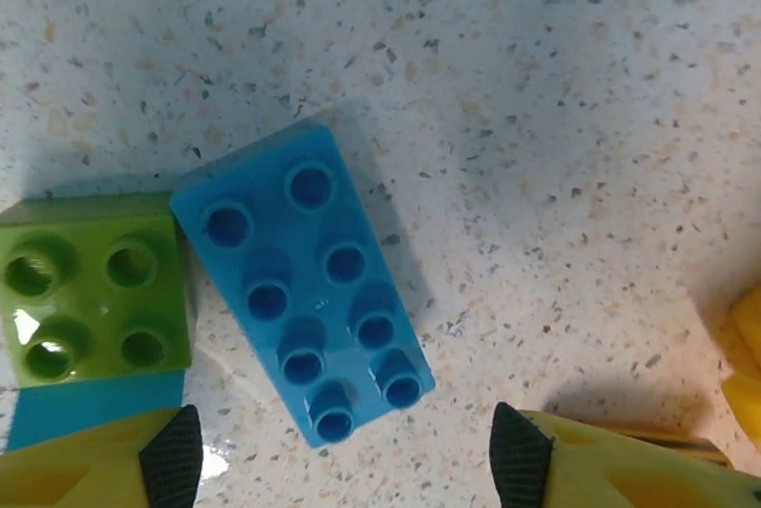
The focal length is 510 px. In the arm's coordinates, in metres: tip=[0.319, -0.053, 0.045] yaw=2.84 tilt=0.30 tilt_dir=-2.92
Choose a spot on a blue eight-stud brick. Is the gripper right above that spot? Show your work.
Blue eight-stud brick: at (302, 302)
Where the gripper would land: (328, 387)
Error right in the image ~ -0.005 m
Error up in the image ~ 0.019 m
Image right, in the arm's axes = (cos(yaw), sin(yaw)) = (cos(2.84), sin(2.84)) = (-0.955, 0.297)
Image up, in the arm's axes = (-sin(yaw), cos(yaw)) = (-0.297, -0.955)
Move = error right * image right + error up * image up = -0.005 * (-0.955, 0.297) + 0.019 * (-0.297, -0.955) = (-0.001, -0.020) m
New position = tip + move = (0.319, -0.053) + (-0.001, -0.020) = (0.318, -0.073) m
Length of the move = sqrt((-0.001)**2 + (-0.020)**2) = 0.02002 m
Lined up (within 0.02 m)? 0.02002 >= 0.02, so no
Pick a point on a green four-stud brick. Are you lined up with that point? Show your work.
Green four-stud brick: at (92, 307)
Where the gripper would land: (328, 387)
Error right in the image ~ -0.044 m
Error up in the image ~ 0.022 m
Image right, in the arm's axes = (cos(yaw), sin(yaw)) = (cos(2.84), sin(2.84)) = (-0.955, 0.297)
Image up, in the arm's axes = (-sin(yaw), cos(yaw)) = (-0.297, -0.955)
Move = error right * image right + error up * image up = -0.044 * (-0.955, 0.297) + 0.022 * (-0.297, -0.955) = (0.035, -0.034) m
New position = tip + move = (0.319, -0.053) + (0.035, -0.034) = (0.354, -0.087) m
Length of the move = sqrt(0.035**2 + (-0.034)**2) = 0.049 m
Lined up (within 0.02 m)? 0.049 >= 0.02, so no
